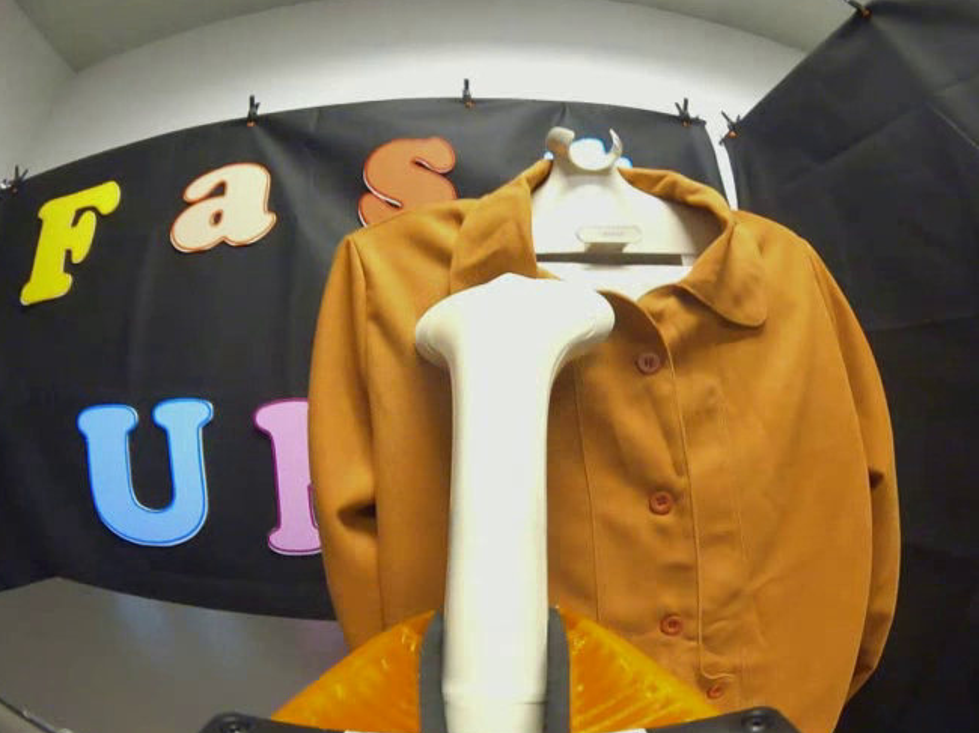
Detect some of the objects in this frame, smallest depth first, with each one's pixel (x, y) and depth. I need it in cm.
- white garment hanger: [585, 211]; 34.0 cm
- blue letter: [106, 429]; 70.3 cm
- pink letter: [285, 420]; 78.9 cm
- yellow letter: [229, 202]; 80.9 cm
- orange letter: [401, 175]; 87.5 cm

